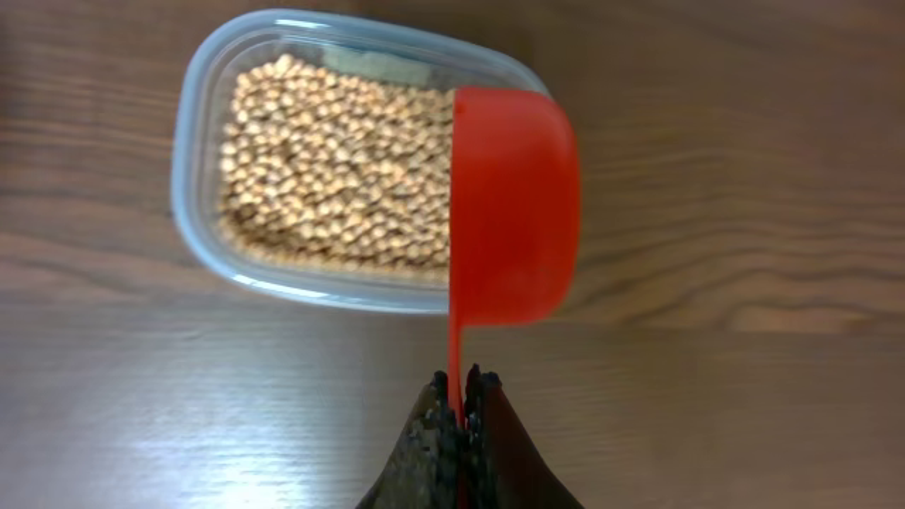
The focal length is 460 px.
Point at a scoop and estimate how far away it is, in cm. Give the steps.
Position in the image: (514, 170)
Edge pixels: (451, 255), (574, 257)
Apparent size = sqrt((574 - 451)**2 + (257 - 255)**2) = 123 px
Real size ~ 2.8 cm
Depth = focal length * real size / apparent size = 460 * 2.8 / 123 = 10.5 cm
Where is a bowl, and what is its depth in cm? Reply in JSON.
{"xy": [375, 50], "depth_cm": 19.8}
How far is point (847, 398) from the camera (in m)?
0.345
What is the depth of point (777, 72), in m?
0.312
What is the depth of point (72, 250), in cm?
23.8
